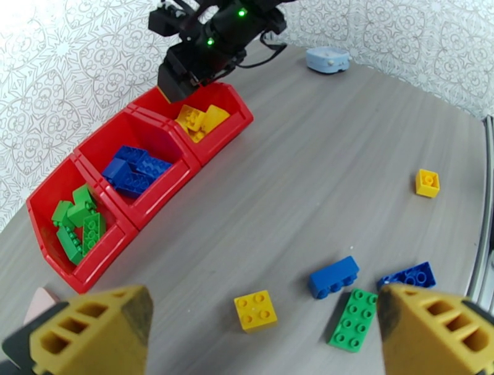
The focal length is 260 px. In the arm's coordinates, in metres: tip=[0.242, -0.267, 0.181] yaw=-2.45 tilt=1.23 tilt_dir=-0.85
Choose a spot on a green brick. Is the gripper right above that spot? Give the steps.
Green brick: at (349, 335)
Going straight down, the gripper lands at: (274, 345)
Gap right in the picture ≈ 0.072 m
Gap up in the picture ≈ 0.000 m
Picture right, in the arm's axes = (cos(yaw), sin(yaw)) = (cos(-2.45), sin(-2.45)) = (-0.770, -0.638)
Picture up, in the arm's axes = (-sin(yaw), cos(yaw)) = (0.638, -0.770)
Move = gap right × picture right + gap up × picture up = 0.072 × (-0.770, -0.638) + 0.000 × (0.638, -0.770) = (-0.055, -0.046) m
Goal = tip + move = (0.242, -0.267) + (-0.055, -0.046) = (0.187, -0.313) m
Distance to move = √((-0.055)² + (-0.046)²) = 0.072 m
Lined up (within 0.02 m)? 0.072 ≥ 0.02, so no
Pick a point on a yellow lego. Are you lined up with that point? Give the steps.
Yellow lego: at (256, 313)
Going straight down, the gripper lands at: (274, 345)
Gap right in the picture ≈ -0.015 m
Gap up in the picture ≈ 0.028 m
Picture right, in the arm's axes = (cos(yaw), sin(yaw)) = (cos(-2.45), sin(-2.45)) = (-0.770, -0.638)
Picture up, in the arm's axes = (-sin(yaw), cos(yaw)) = (0.638, -0.770)
Move = gap right × picture right + gap up × picture up = -0.015 × (-0.770, -0.638) + 0.028 × (0.638, -0.770) = (0.029, -0.012) m
Goal = tip + move = (0.242, -0.267) + (0.029, -0.012) = (0.271, -0.279) m
Distance to move = √(0.029² + (-0.012)²) = 0.031 m
Lined up (within 0.02 m)? 0.031 ≥ 0.02, so no
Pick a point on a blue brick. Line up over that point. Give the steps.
Blue brick: at (328, 280)
Going straight down, the gripper lands at: (274, 345)
Gap right in the picture ≈ 0.053 m
Gap up in the picture ≈ 0.058 m
Picture right, in the arm's axes = (cos(yaw), sin(yaw)) = (cos(-2.45), sin(-2.45)) = (-0.770, -0.638)
Picture up, in the arm's axes = (-sin(yaw), cos(yaw)) = (0.638, -0.770)
Move = gap right × picture right + gap up × picture up = 0.053 × (-0.770, -0.638) + 0.058 × (0.638, -0.770) = (-0.004, -0.078) m
Goal = tip + move = (0.242, -0.267) + (-0.004, -0.078) = (0.238, -0.345) m
Distance to move = √((-0.004)² + (-0.078)²) = 0.078 m
Lined up to begin with (within 0.02 m)? 0.078 ≥ 0.02, so no
